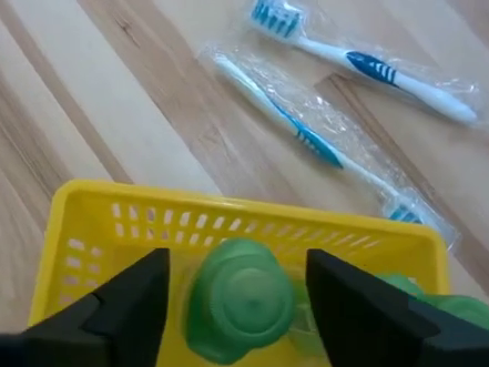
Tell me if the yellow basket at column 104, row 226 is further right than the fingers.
no
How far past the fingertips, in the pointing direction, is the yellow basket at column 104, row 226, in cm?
5.4 centimetres
